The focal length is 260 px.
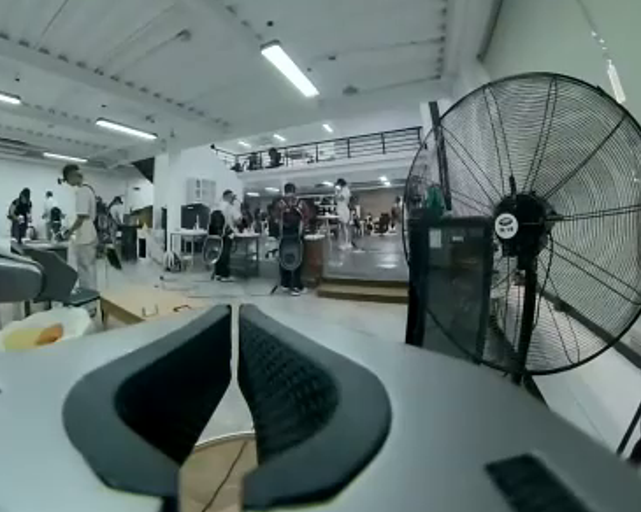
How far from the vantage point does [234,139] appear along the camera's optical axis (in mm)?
4248

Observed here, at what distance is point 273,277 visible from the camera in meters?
4.464

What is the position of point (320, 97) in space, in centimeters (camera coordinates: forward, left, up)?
(359.9, -11.0, 234.2)

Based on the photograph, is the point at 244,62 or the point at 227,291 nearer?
the point at 244,62

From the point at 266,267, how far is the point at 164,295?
9.074ft

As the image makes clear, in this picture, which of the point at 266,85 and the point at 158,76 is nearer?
the point at 158,76

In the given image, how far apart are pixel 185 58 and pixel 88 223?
211.5cm

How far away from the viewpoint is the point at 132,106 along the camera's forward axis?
294.0cm

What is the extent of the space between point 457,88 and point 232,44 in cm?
267.4

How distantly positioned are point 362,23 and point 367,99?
1601 millimetres

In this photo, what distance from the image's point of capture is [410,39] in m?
2.282

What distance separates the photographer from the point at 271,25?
5.972ft

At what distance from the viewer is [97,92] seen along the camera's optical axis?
2321 mm

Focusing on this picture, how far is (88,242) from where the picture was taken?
2013 mm

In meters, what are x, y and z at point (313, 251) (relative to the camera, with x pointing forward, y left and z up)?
(4.009, 0.098, 0.061)

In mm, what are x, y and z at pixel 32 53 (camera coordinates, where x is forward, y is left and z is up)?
(1111, 2830, 1914)

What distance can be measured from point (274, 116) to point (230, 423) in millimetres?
4136

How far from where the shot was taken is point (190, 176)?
4283 mm

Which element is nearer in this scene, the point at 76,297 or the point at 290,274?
the point at 76,297

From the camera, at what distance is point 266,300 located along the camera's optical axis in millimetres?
3441

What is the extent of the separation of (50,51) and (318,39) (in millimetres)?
2969
